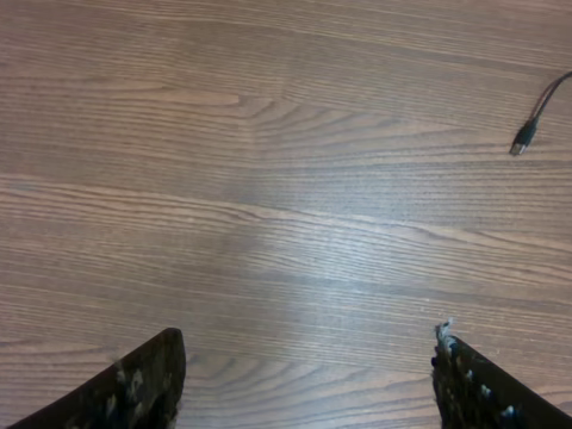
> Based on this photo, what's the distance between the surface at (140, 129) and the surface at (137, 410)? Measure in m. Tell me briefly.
Measured in 3D, the distance from the surface at (140, 129) to the surface at (137, 410) is 0.411m.
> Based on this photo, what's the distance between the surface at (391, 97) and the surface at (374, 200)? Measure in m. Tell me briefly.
Measured in 3D, the distance from the surface at (391, 97) to the surface at (374, 200) is 0.127m.
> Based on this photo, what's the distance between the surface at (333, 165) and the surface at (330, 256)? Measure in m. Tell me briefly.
Measured in 3D, the distance from the surface at (333, 165) to the surface at (330, 256) is 0.104m.
